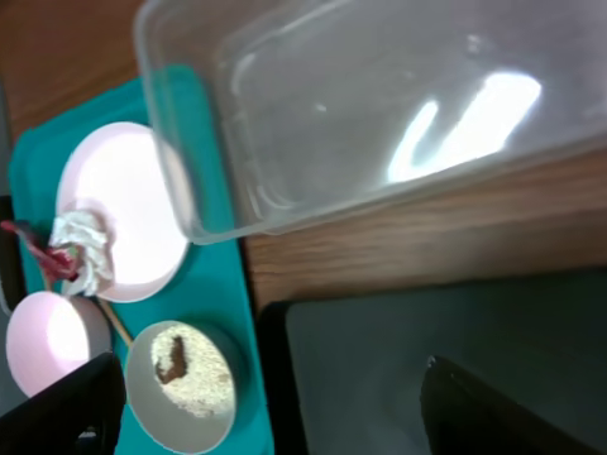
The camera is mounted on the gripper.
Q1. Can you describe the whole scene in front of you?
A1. I'm looking down at a brown wooden surface with a large clear plastic container at the top and a dark, flat rectangular object at the lower right. On the left is a teal tray with a pale pinkish plate, a crumpled white and dark red item, a pale pink cup or bowl, and a grey bowl with something cream-coloured and a brown piece in it.

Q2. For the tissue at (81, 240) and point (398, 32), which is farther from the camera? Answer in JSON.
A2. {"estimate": "tissue at (81, 240)"}

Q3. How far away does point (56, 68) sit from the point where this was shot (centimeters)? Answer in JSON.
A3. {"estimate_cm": 47.3}

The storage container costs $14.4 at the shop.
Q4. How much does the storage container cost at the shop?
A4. $14.4

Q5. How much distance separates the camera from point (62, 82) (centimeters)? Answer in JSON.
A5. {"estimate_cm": 46.9}

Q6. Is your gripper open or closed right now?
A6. It's open.

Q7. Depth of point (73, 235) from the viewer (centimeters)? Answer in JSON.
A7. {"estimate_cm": 41.5}

